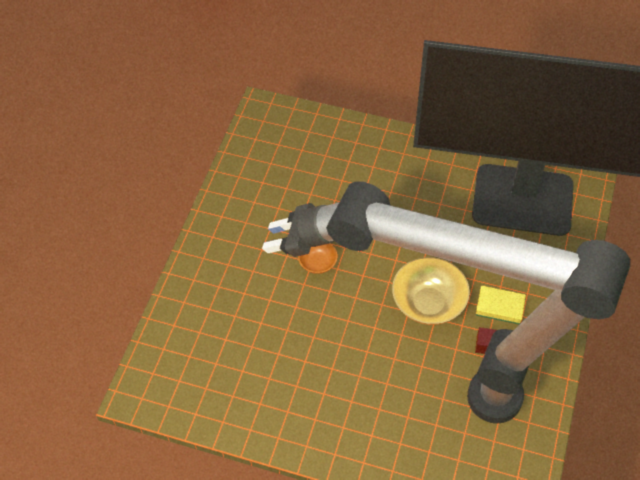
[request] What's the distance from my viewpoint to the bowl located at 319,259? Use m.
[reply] 2.18 m
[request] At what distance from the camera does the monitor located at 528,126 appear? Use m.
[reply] 2.05 m
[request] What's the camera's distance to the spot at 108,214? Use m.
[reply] 3.34 m
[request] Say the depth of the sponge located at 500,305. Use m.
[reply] 2.09 m
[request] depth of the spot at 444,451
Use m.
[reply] 1.95 m
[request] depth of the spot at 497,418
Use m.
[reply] 1.95 m
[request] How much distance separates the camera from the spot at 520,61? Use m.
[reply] 1.90 m
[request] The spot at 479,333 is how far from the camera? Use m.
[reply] 2.04 m
